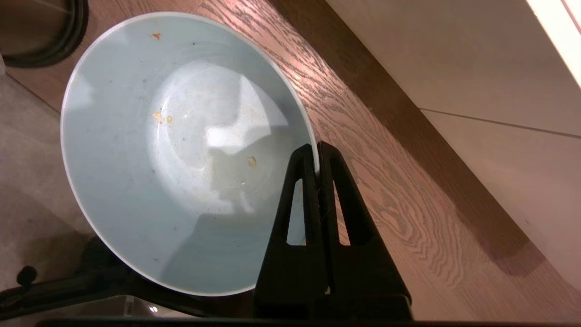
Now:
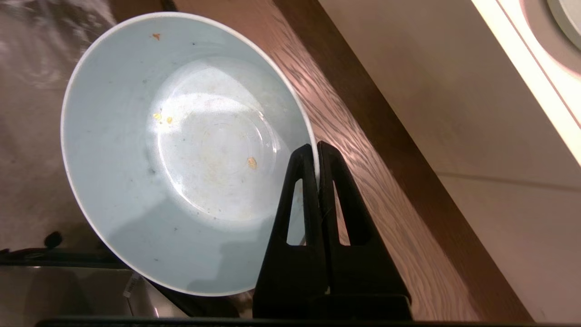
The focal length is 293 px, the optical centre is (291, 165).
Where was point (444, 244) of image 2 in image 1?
[430, 170]
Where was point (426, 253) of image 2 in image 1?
[414, 182]
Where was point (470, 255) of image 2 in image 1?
[456, 175]
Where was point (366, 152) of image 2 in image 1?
[341, 93]
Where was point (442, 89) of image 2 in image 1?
[425, 27]
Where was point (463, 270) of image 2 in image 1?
[450, 190]
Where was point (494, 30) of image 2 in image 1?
out of view
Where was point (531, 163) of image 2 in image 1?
[534, 108]
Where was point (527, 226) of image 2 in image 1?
[521, 161]
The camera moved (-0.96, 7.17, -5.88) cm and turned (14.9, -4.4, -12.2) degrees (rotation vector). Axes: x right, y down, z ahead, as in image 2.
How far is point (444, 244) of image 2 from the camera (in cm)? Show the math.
Match in image 1: (430, 170)
Lens distortion: small
With the camera's turn undone = (430, 170) rotated by (-14.9, 4.4, 12.2) degrees = (454, 285)
Disparity in y = 285 - 244 = 41 px
Pixels from centre = 285 - 165 = 120 px
Depth = (focal length × move down - pixels from centre × move ahead) / disparity = (293 × 7.17 - 120 × (-5.88)) / 41 = (2100.81 - (-705.6)) / 41 = 2806.41 / 41 = 68.4 cm
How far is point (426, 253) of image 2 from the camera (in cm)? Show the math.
Match in image 1: (414, 182)
Lens distortion: small
With the camera's turn undone = (414, 182) rotated by (-14.9, 4.4, 12.2) degrees = (435, 295)
Disparity in y = 295 - 253 = 42 px
Pixels from centre = 295 - 165 = 130 px
Depth = (focal length × move down - pixels from centre × move ahead) / disparity = (293 × 7.17 - 130 × (-5.88)) / 42 = (2100.81 - (-764.4)) / 42 = 2865.21 / 42 = 68.2 cm
